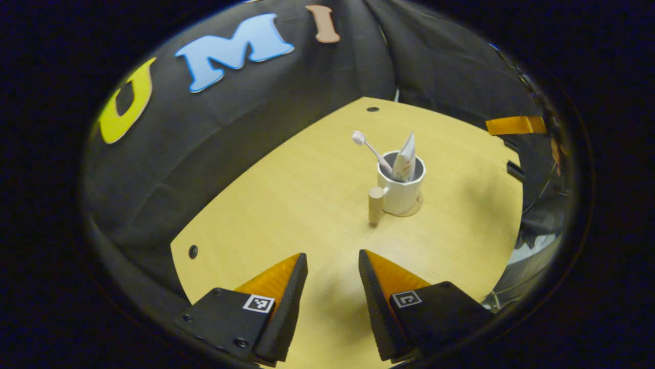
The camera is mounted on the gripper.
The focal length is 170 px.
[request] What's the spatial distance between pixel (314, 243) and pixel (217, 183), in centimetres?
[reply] 53 centimetres
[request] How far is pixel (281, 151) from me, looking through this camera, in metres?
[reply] 0.69 metres
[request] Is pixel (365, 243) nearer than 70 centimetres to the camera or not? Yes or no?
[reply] Yes
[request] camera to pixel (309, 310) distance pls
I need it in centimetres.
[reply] 26 centimetres
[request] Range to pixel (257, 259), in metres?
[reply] 0.38 metres
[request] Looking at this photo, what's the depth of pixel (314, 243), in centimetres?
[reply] 38 centimetres
